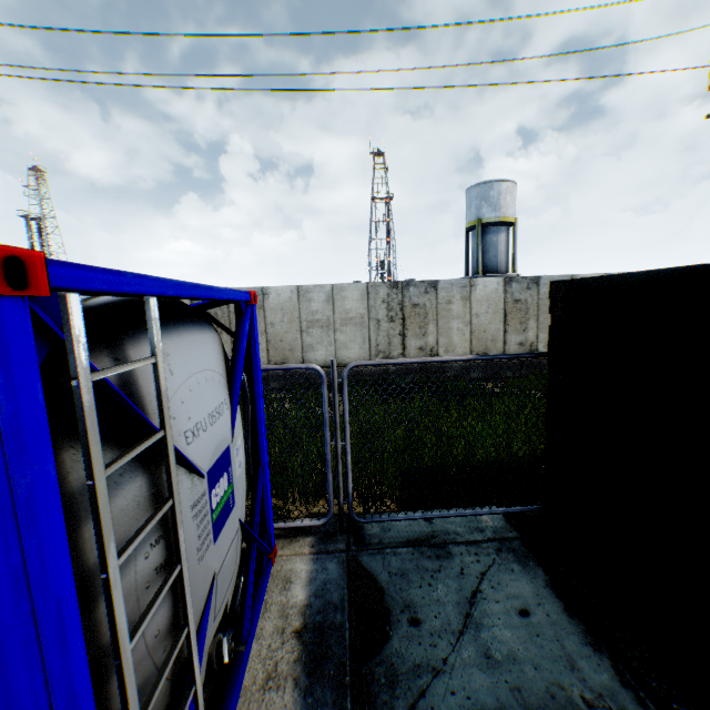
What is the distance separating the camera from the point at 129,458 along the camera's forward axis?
1402 millimetres

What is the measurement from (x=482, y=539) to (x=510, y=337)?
10056 mm

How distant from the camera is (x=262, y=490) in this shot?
154 inches

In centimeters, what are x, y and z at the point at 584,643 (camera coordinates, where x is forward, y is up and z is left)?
(292, -238, -188)

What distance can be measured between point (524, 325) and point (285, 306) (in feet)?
28.3

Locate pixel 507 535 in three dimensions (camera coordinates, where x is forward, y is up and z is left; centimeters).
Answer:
(430, -218, -185)

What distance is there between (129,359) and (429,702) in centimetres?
307

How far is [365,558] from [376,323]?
30.6 feet

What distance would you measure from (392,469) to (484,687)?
368 cm

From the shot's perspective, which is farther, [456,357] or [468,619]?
[456,357]

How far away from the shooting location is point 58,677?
104 centimetres

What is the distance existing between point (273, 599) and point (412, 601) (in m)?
1.35

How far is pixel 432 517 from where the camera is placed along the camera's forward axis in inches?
176

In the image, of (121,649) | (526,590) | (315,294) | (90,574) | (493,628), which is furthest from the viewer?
(315,294)

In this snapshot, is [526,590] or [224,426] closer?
[224,426]

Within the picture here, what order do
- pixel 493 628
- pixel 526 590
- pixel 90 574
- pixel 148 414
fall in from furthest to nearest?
pixel 526 590 > pixel 493 628 > pixel 148 414 > pixel 90 574

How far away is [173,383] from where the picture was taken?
2.07m

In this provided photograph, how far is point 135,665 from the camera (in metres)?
1.60

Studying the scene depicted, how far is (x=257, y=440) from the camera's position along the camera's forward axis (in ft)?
12.6

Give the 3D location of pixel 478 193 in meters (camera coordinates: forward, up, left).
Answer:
(29.69, 13.50, -10.34)

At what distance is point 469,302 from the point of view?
41.7 ft

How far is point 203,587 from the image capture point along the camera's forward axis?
2121 mm

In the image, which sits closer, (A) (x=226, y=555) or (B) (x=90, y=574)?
(B) (x=90, y=574)
